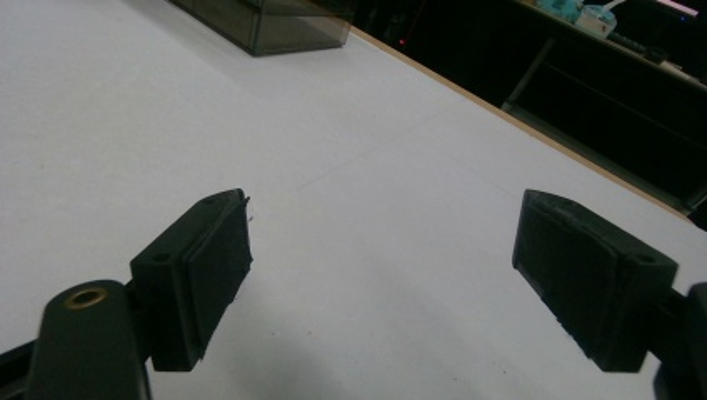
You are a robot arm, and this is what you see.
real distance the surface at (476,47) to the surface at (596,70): 18.5 in.
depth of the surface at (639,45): 44.4 in.
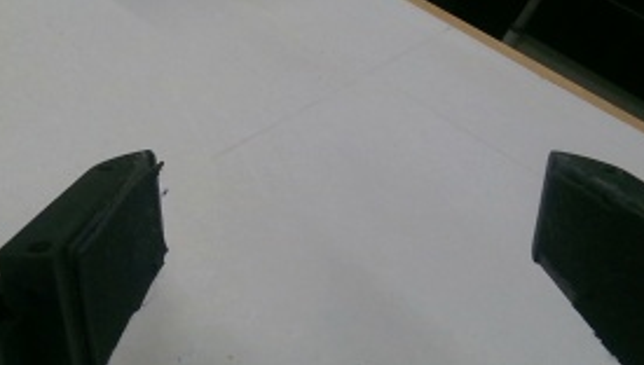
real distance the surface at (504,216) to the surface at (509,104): 4.8 in.
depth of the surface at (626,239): 3.1 in.
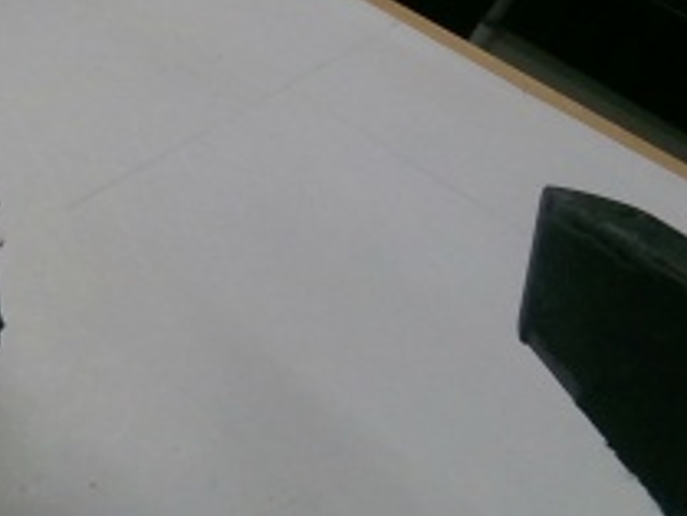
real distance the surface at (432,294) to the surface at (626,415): 5.6 in.
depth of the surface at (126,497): 5.4 in.
